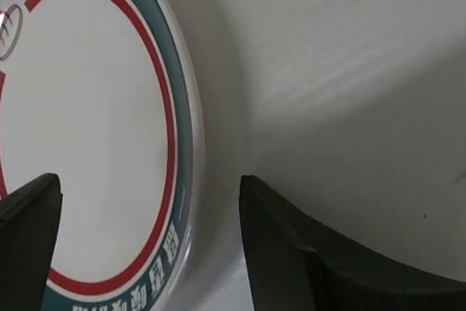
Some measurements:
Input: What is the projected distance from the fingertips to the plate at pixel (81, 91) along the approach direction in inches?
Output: 2.6
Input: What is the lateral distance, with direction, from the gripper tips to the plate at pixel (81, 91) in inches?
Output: left: 1.3
